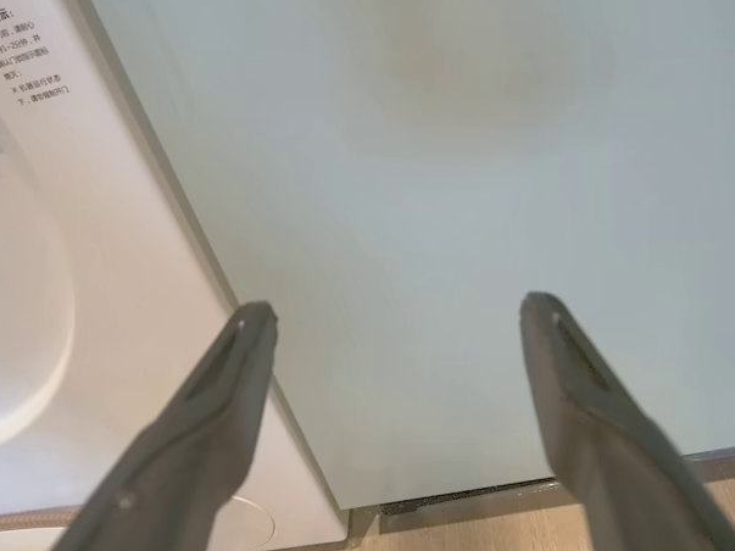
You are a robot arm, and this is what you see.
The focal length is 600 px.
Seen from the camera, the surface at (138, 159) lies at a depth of 0.33 m.
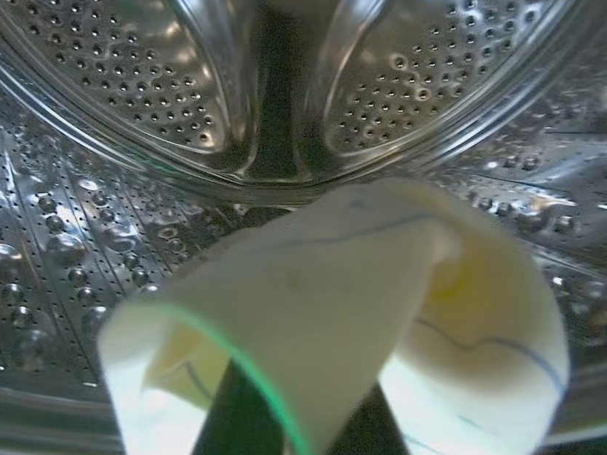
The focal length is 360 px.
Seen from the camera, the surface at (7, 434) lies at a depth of 0.13 m.
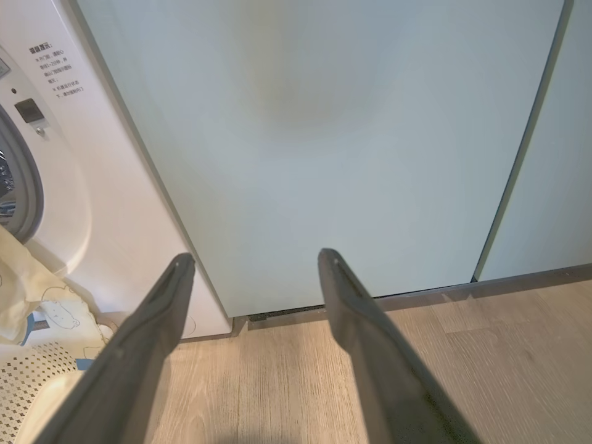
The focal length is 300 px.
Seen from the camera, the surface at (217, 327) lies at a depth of 0.55 m.
